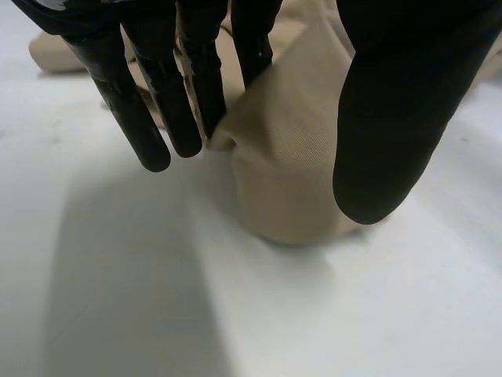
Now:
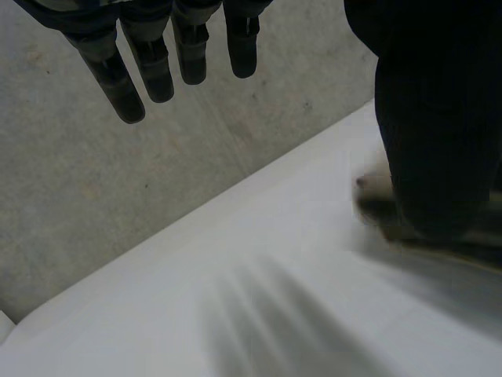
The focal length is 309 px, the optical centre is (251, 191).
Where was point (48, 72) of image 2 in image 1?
out of view
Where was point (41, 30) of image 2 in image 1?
out of view
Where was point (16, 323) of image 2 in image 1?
out of view
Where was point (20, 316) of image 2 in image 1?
out of view
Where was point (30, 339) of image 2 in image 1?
out of view
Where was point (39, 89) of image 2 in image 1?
out of view
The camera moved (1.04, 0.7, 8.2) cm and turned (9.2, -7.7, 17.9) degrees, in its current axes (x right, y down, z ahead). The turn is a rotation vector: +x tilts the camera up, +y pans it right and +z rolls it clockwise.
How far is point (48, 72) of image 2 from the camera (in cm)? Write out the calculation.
Match in image 1: out of view, so can't triangulate
Estimated depth ≈ 56.6 cm
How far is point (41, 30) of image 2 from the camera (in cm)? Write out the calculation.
Match in image 1: out of view, so can't triangulate
Estimated depth ≈ 55.2 cm
